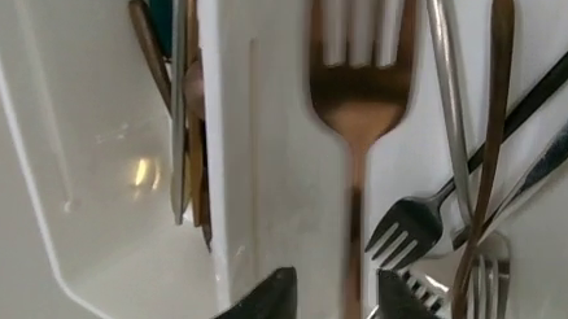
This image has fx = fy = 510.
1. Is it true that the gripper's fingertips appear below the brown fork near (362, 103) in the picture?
yes
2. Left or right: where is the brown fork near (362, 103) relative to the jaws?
right
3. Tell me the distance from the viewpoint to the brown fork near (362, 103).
23.1 cm
